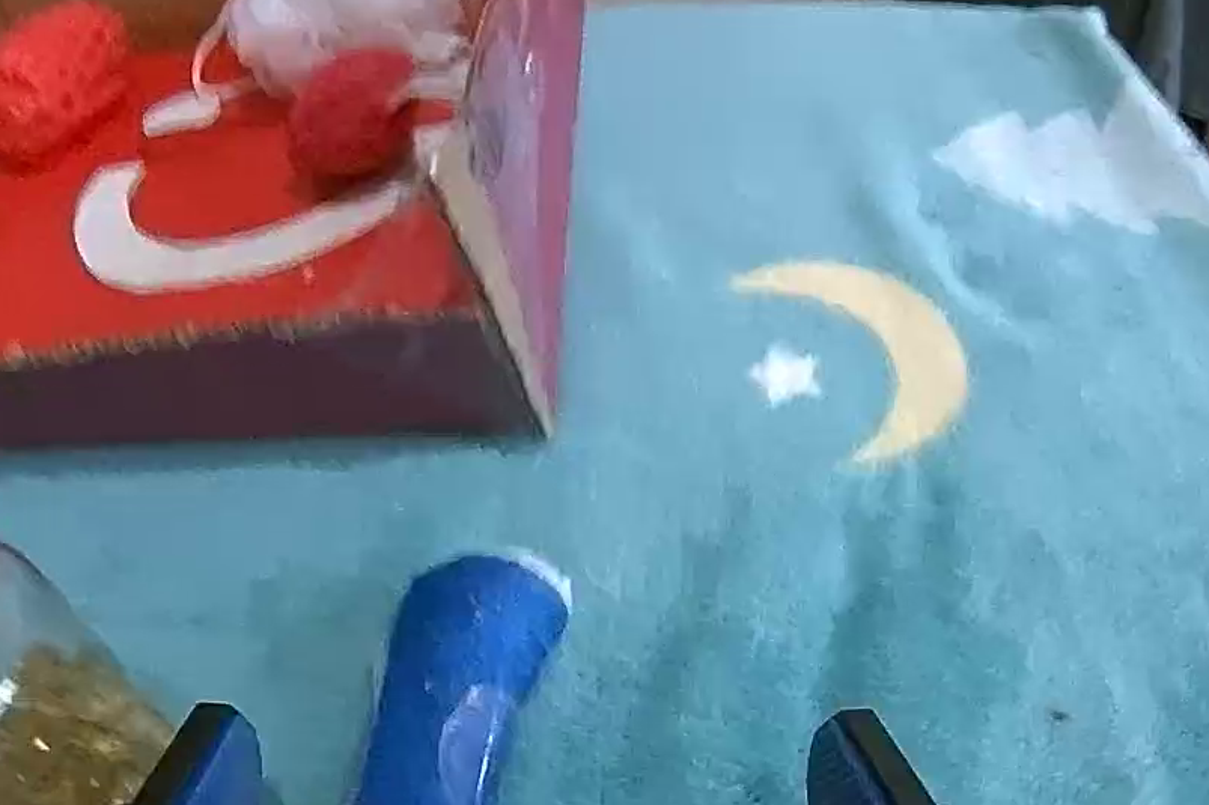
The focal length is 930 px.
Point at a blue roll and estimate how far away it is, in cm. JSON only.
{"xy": [450, 753], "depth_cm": 13.7}
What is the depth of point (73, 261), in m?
0.26
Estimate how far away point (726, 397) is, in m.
0.19
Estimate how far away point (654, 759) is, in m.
0.14
